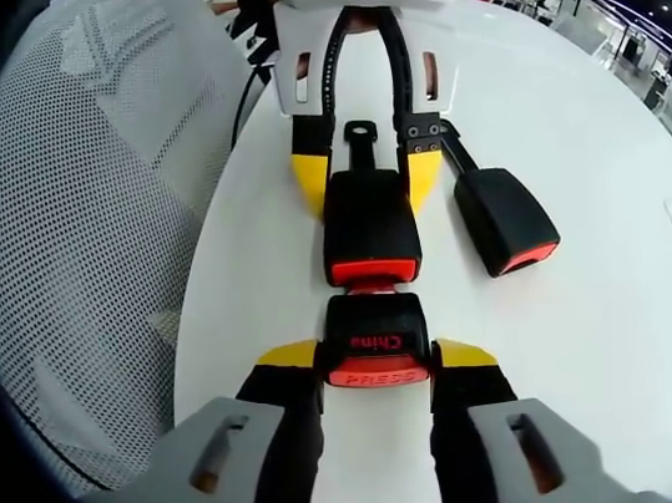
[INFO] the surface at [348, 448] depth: 10.8 centimeters
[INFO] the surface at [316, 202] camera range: 15.7 centimeters
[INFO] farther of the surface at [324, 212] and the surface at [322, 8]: the surface at [324, 212]
